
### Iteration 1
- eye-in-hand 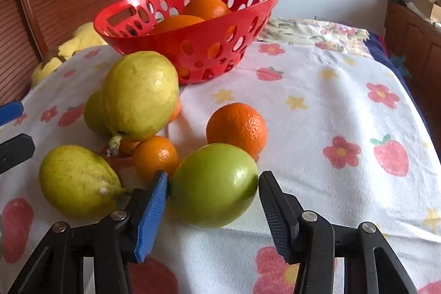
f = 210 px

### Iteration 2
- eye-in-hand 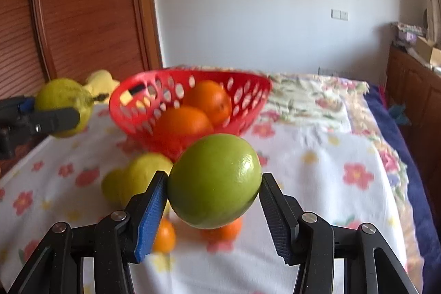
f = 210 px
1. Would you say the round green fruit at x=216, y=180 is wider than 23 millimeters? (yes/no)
yes
